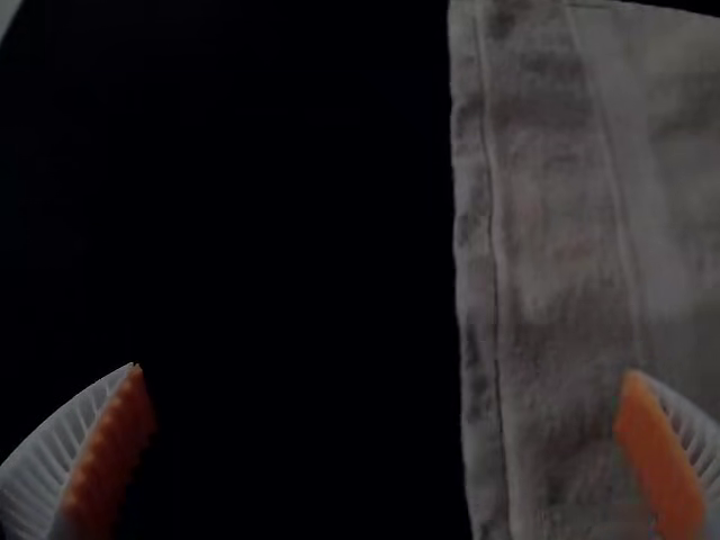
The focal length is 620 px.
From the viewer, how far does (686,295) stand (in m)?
0.217

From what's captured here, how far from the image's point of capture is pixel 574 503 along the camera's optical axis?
0.613 ft

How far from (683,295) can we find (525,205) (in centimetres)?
7.3

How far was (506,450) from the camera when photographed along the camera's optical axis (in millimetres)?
195

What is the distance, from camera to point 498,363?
208 mm

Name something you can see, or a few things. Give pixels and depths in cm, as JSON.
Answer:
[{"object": "stitched hem", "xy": [495, 271], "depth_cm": 22.3}]

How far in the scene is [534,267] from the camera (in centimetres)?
22.3

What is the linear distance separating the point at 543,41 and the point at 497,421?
0.184m

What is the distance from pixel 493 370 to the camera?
208 millimetres

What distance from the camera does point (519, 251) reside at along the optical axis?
22.6 cm

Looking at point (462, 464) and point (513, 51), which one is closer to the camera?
point (462, 464)

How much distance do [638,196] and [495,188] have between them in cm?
6.2

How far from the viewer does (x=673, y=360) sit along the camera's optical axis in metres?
0.207

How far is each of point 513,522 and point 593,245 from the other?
0.108 m

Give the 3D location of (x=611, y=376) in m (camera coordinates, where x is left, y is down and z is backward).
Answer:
(-0.079, 0.034, -0.205)

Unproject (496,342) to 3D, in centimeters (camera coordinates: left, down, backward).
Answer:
(-3.8, 2.1, -21.2)
